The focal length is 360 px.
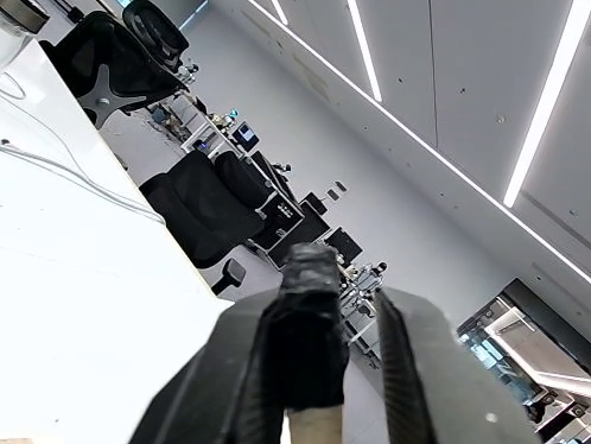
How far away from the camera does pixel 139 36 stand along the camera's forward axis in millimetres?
1561

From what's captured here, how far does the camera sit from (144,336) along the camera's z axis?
45.7cm

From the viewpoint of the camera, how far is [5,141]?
1.911 feet

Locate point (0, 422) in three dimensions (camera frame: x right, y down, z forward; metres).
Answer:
(-0.210, 0.142, 0.257)

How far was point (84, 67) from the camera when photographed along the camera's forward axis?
1542 mm

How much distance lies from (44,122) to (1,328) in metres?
0.566

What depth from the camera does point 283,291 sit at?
8.2cm

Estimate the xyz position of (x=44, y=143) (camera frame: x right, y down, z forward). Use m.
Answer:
(-0.430, -0.131, 0.692)

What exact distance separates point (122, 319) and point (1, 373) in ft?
0.538

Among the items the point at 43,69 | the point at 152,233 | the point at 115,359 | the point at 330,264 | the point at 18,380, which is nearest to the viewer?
the point at 330,264

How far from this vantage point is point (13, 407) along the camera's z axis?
0.274 m

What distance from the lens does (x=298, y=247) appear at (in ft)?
0.341

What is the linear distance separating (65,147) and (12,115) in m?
0.090

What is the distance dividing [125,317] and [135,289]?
3.01 inches

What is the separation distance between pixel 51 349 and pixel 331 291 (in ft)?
1.207

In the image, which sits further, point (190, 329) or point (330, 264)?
point (190, 329)

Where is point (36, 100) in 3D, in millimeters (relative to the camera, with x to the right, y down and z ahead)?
(-520, -239, 821)

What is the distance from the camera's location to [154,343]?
46.0 cm

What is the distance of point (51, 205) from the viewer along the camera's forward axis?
546 millimetres

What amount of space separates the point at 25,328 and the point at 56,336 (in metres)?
0.028

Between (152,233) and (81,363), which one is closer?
(81,363)

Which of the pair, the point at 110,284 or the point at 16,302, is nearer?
the point at 16,302

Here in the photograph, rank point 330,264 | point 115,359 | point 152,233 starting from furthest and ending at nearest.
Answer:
1. point 152,233
2. point 115,359
3. point 330,264
